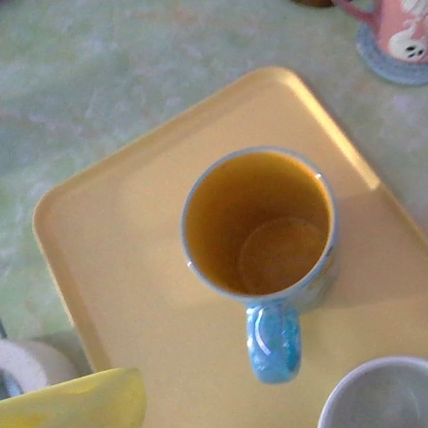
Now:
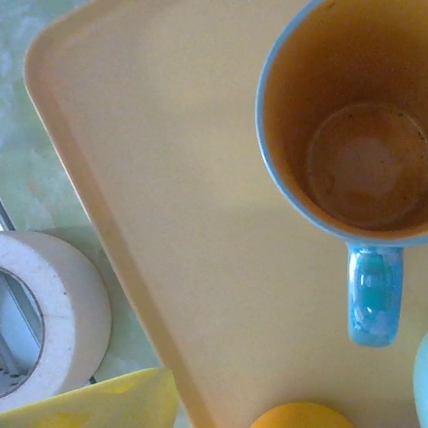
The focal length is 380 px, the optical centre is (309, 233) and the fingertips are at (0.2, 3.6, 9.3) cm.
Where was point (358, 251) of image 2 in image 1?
[252, 308]
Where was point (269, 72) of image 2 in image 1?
[187, 208]
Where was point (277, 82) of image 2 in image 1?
[194, 213]
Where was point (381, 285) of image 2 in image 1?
[271, 331]
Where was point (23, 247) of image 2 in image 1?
[16, 349]
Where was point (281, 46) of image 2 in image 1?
[194, 192]
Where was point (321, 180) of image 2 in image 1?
[252, 275]
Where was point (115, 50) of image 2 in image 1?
[101, 198]
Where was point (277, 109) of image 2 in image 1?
[197, 229]
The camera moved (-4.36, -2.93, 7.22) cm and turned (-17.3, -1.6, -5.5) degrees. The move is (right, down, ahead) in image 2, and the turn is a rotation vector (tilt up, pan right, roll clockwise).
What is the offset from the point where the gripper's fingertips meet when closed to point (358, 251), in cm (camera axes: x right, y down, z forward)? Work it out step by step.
In image 1: (252, 308)
Lens distortion: small
Corrected for the turn = (252, 308) rotated by (17.3, 1.6, 5.5) degrees = (262, 187)
Disparity in x = 262 - 358 = -96 px
Pixels from centre = 262 - 309 = -47 px
Depth = (focal length * move right - pixels from centre * move ahead) / disparity = (380 * (-4.36) - (-47) * 7.22) / (-96) = (-1656.8 - (-339.34)) / (-96) = -1317.46 / (-96) = 13.7 cm
Right of the camera = (x - centre x) * depth / focal length = (358 - 309) * 13.7 / 380 = 1.8 cm
Down from the camera = (y - centre y) * depth / focal length = (251 - 233) * 13.7 / 380 = 0.6 cm
Offset = (right, down, depth) - fingertips = (1.8, 0.6, 13.7) - (0.2, 3.6, 9.3) = (1.6, -3.0, 4.4) cm
Is that point where the fingertips would close? no
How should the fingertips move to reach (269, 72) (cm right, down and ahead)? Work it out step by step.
In image 1: (187, 208)
Lens distortion: small
Corrected for the turn = (187, 208) rotated by (17.3, 1.6, 5.5) degrees = (199, 75)
Disparity in x = 199 - 269 = -70 px
Pixels from centre = 199 - 309 = -110 px
Depth = (focal length * move right - pixels from centre * move ahead) / disparity = (380 * (-4.36) - (-110) * 7.22) / (-70) = (-1656.8 - (-794.2)) / (-70) = -862.6 / (-70) = 12.3 cm
Right of the camera = (x - centre x) * depth / focal length = (269 - 309) * 12.3 / 380 = -1.3 cm
Down from the camera = (y - centre y) * depth / focal length = (72 - 233) * 12.3 / 380 = -5.2 cm
Offset = (right, down, depth) - fingertips = (-1.3, -5.2, 12.3) - (0.2, 3.6, 9.3) = (-1.5, -8.8, 3.0) cm
Is that point where the fingertips would close? no
